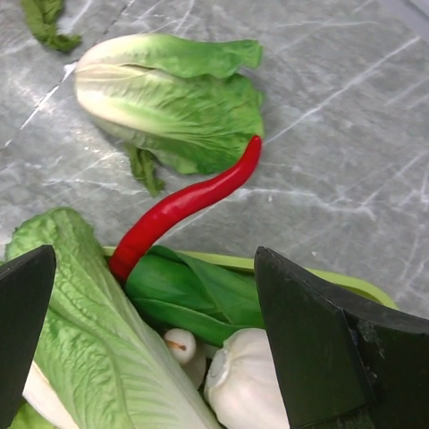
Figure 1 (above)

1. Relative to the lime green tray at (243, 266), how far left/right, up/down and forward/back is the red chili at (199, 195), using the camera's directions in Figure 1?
left: 4.3 cm / up: 5.7 cm / back: 5.5 cm
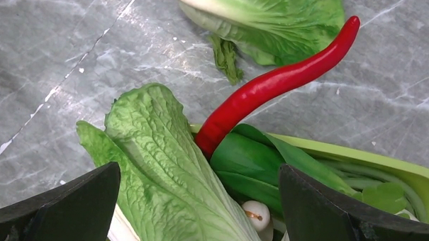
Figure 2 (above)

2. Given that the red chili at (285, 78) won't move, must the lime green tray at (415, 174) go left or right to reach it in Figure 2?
left
